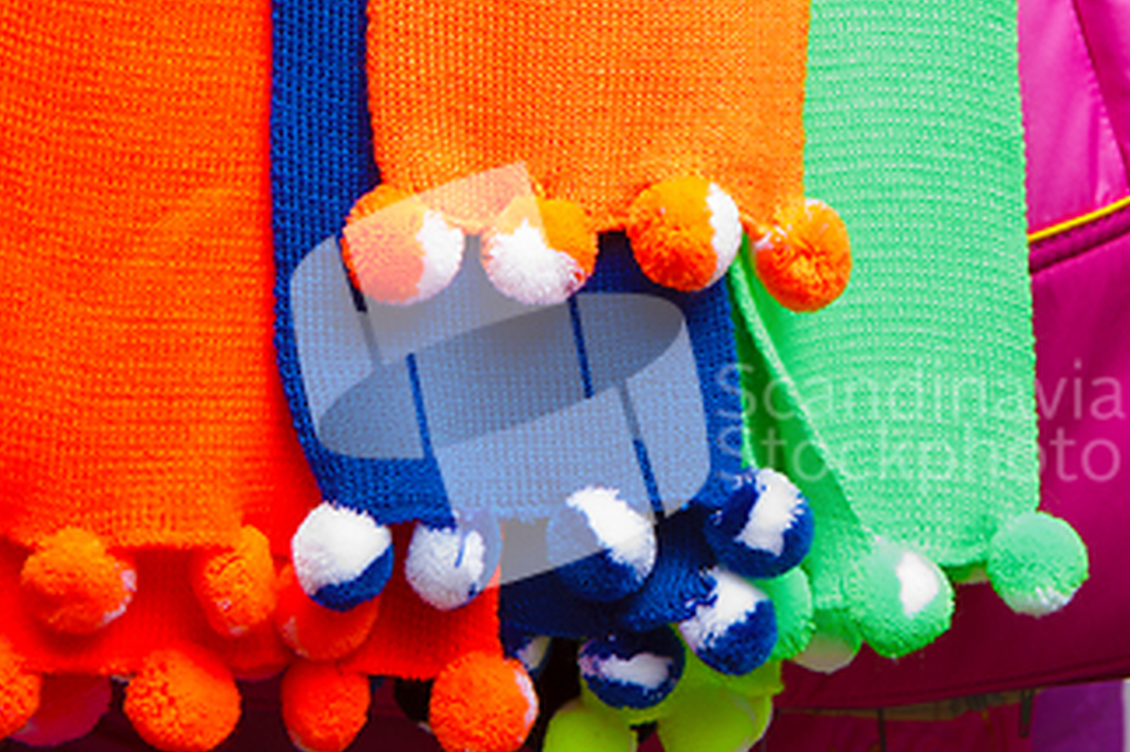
The physical width of the pom-pom seen at (x=400, y=246) comes out to four centimetres.
The blue pom-pom seen at (x=599, y=547) is approximately four centimetres in width.
Measured across, the green pom-pom seen at (x=900, y=599) comes to four centimetres.
